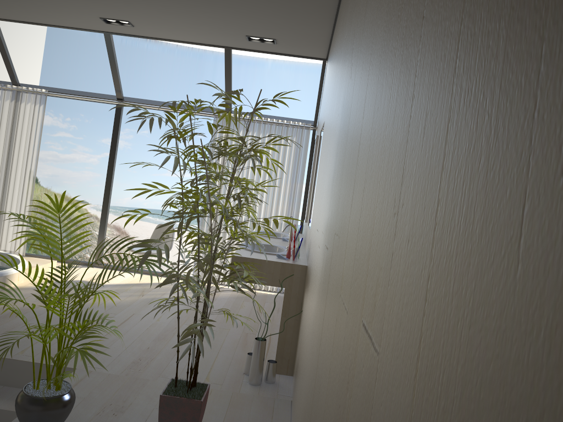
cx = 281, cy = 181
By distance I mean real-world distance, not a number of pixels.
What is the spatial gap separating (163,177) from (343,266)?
50.7ft

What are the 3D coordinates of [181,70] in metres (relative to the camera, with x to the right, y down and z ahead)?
(-3.34, -3.70, 16.20)

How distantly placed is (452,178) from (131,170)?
53.2ft

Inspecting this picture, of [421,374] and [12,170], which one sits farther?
[12,170]

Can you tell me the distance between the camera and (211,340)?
3.89m

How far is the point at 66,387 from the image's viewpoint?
2329mm

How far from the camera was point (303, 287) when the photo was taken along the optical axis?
339 centimetres

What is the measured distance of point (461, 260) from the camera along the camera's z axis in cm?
39

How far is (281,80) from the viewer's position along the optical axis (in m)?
16.3

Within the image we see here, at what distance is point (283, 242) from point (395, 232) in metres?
4.05

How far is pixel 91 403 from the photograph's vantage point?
8.61 feet

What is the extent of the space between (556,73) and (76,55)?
16.5m

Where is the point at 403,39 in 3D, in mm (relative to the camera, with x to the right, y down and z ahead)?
(198, -232, 790)

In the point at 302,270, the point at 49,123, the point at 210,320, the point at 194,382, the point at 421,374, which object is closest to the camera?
the point at 421,374

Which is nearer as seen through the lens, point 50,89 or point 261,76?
point 50,89

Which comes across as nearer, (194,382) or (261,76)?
(194,382)

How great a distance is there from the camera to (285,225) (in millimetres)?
5868

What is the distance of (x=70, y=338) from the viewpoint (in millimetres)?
2234

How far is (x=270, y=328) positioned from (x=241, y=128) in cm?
251

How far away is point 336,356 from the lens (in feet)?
3.61

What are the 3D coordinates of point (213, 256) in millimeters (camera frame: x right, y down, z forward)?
(-328, 360, 2335)

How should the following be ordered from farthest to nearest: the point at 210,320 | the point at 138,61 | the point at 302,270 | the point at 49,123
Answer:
the point at 138,61 → the point at 49,123 → the point at 302,270 → the point at 210,320

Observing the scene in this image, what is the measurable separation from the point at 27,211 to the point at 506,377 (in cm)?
659
